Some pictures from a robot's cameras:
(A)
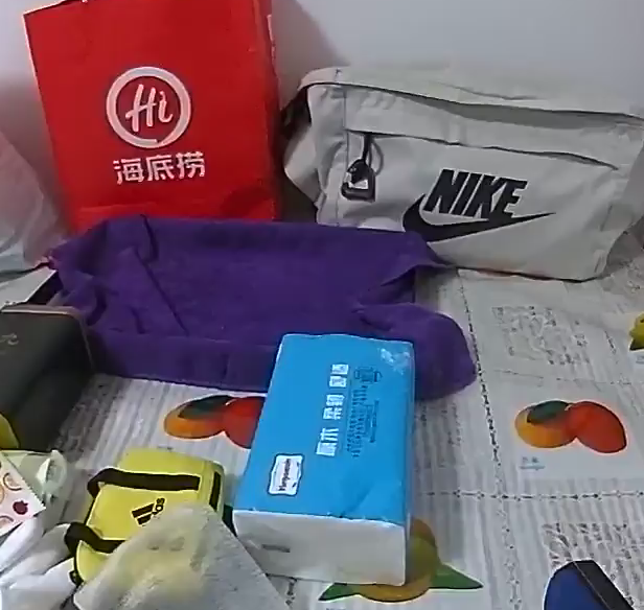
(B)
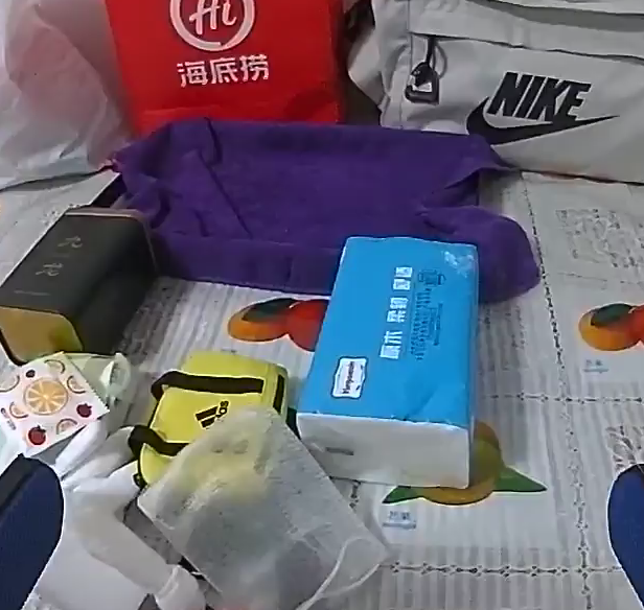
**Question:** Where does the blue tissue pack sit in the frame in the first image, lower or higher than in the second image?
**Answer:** lower

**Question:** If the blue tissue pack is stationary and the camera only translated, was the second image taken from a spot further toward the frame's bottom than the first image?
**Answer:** yes

